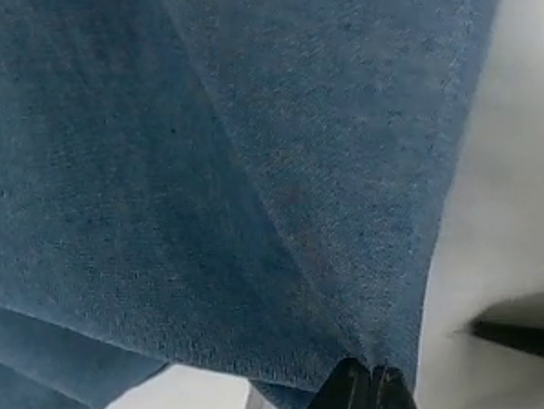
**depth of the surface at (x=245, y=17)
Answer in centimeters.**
19 cm

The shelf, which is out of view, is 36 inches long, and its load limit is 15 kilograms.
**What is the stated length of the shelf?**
The stated length of the shelf is 36 inches.

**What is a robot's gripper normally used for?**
A gripper is normally used for grasping and holding objects.

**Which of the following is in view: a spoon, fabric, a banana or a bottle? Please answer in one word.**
Fabric

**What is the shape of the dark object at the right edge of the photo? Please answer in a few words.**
Narrow and tapering to a point

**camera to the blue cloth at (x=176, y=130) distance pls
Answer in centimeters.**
23 cm

